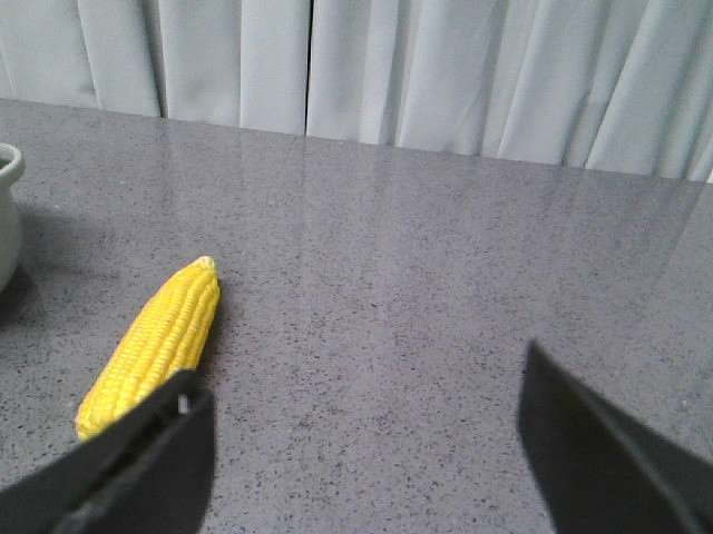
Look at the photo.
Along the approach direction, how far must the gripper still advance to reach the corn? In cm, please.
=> 19.7
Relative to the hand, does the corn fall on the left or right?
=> left
